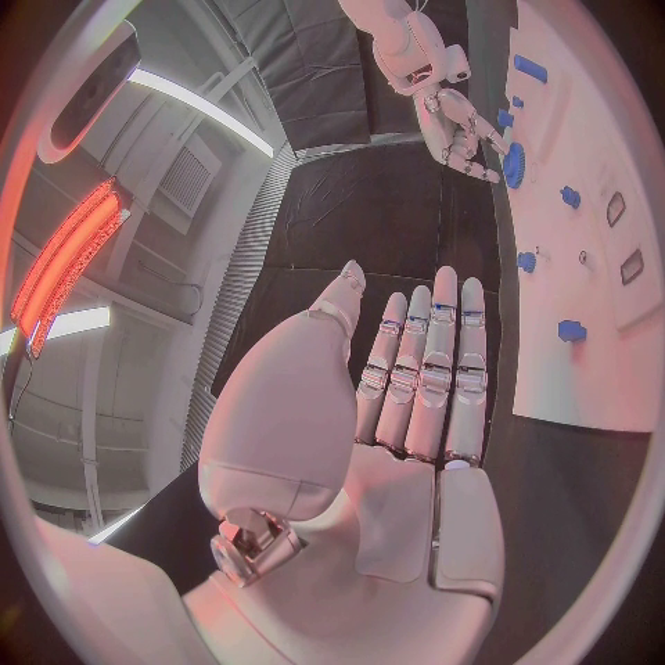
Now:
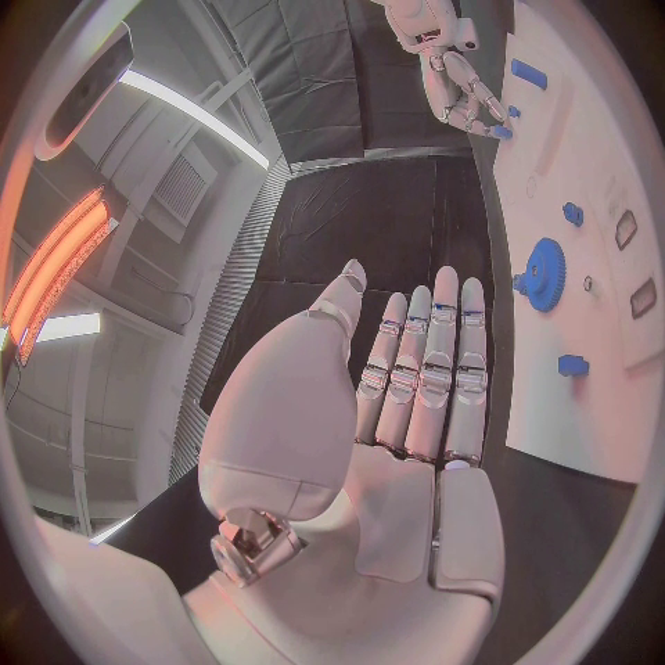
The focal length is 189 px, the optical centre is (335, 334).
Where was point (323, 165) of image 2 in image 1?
[329, 151]
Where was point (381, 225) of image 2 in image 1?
[389, 210]
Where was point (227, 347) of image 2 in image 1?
[237, 334]
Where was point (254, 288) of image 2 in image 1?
[262, 276]
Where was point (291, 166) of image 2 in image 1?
[297, 154]
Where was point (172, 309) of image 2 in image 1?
[180, 300]
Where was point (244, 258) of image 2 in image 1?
[251, 246]
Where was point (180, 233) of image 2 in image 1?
[186, 225]
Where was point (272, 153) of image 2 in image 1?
[276, 140]
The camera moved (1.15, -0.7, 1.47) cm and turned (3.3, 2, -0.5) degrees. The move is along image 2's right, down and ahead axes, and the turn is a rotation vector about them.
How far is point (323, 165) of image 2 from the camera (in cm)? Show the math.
Same point in image 1: (329, 151)
Lens distortion: too large to triangulate
Depth ≈ 112.7 cm
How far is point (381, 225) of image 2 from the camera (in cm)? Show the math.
Same point in image 1: (389, 210)
Lens distortion: too large to triangulate
Depth ≈ 81.7 cm
